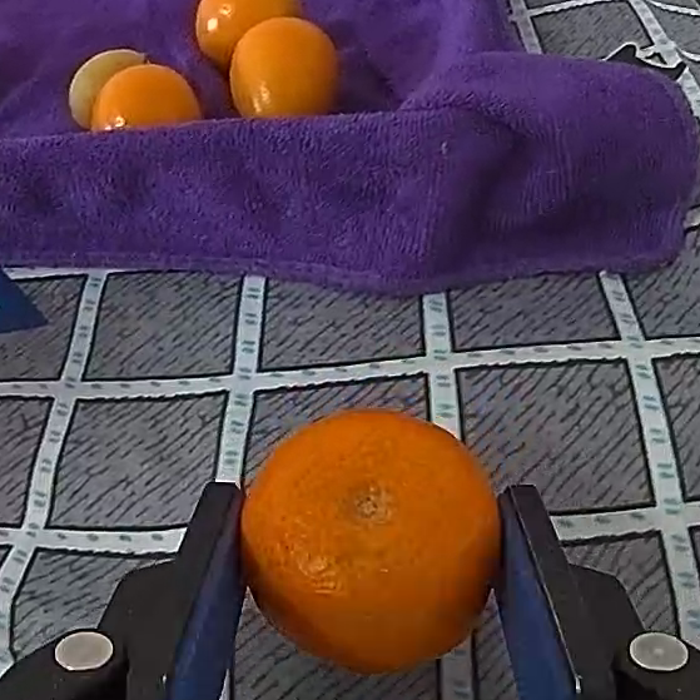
I'm wondering whether the large orange at (372, 527) is less wide than 50 mm. True or false?
Answer:
True.
Estimate the camera's range to the large orange at (372, 527). In millimeters, please.
Answer:
Approximately 101 mm.
